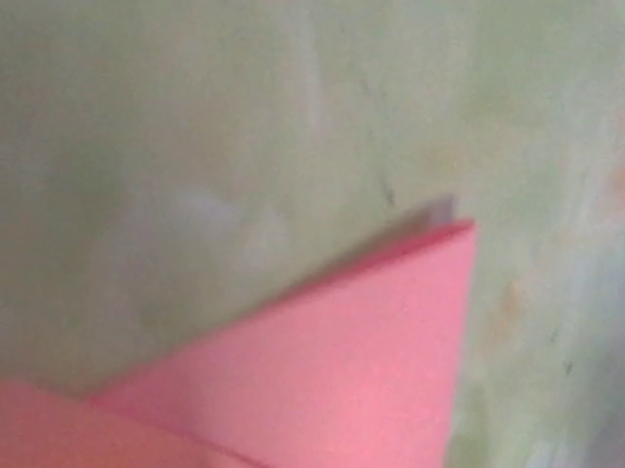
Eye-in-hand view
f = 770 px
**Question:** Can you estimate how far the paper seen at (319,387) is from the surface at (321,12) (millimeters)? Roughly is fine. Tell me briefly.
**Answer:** Straight line: 47 mm.

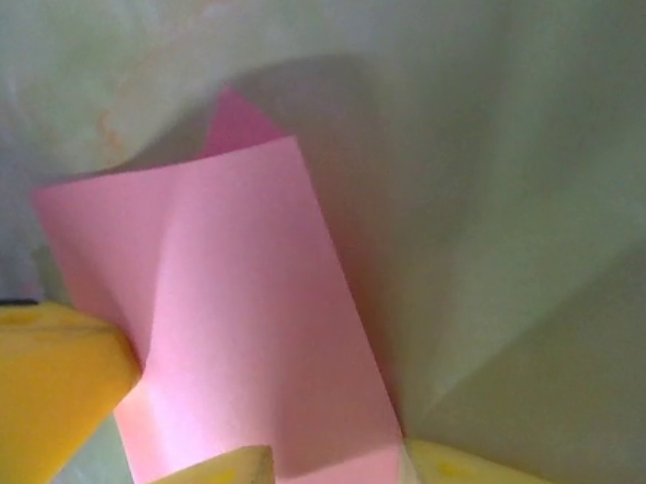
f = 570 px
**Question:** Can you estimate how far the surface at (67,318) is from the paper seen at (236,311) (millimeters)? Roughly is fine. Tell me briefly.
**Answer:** Straight line: 56 mm.

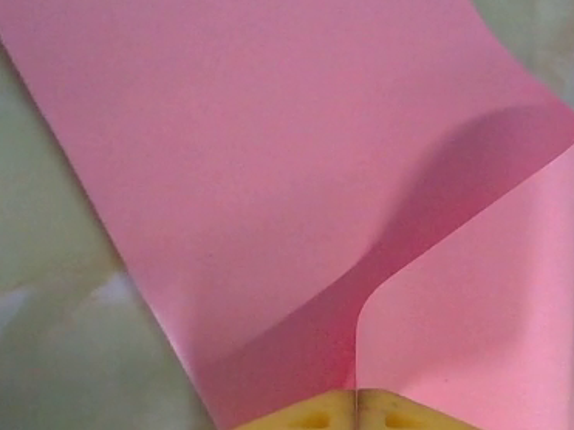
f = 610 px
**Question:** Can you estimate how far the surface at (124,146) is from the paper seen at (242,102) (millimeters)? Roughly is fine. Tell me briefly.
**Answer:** Straight line: 23 mm.

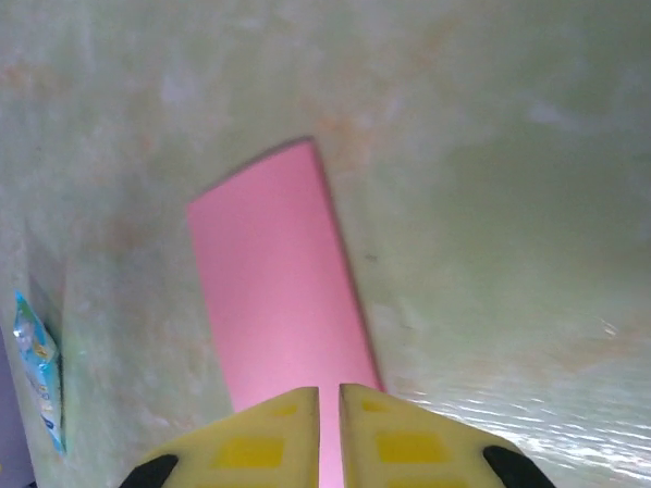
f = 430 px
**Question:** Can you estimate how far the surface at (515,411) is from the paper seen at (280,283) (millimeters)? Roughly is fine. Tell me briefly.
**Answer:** Straight line: 107 mm.

